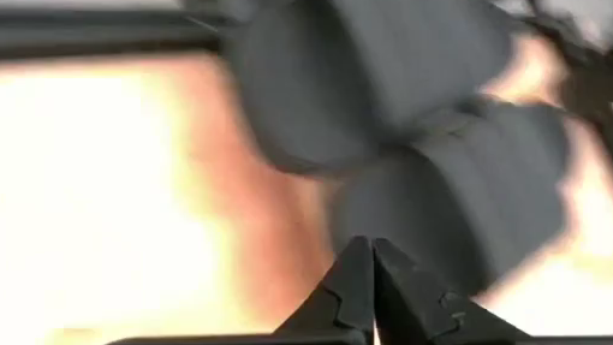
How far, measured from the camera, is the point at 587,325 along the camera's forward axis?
361mm

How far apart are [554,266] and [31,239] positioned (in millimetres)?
419

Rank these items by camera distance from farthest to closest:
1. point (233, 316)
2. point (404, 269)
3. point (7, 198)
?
point (233, 316) > point (7, 198) > point (404, 269)

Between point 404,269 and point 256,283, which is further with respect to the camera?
point 256,283

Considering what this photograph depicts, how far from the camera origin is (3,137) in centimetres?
18.5

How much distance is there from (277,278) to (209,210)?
5.4cm

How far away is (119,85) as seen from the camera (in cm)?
21.8

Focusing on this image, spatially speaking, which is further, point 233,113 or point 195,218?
point 233,113

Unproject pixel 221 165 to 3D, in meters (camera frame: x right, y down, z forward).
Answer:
(-0.049, -0.004, 0.231)

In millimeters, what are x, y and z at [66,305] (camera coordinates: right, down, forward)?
(-103, 58, 174)

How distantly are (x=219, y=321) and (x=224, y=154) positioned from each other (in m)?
0.093

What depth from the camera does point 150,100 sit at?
0.735 feet

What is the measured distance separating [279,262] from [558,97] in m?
0.450

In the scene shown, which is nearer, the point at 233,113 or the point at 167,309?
the point at 167,309

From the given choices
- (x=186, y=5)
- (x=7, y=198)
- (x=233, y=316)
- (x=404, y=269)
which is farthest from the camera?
(x=186, y=5)

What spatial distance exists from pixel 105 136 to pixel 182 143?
3.8 centimetres

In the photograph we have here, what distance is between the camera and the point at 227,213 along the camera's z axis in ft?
0.731

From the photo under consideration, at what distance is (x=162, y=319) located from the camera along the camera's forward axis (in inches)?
7.44

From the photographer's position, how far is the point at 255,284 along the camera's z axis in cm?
21.6

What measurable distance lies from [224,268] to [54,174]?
0.091m

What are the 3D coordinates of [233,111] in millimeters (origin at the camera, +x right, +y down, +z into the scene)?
(-45, -38, 247)

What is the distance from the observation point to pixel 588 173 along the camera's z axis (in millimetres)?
471

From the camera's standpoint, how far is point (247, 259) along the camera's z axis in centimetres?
21.9
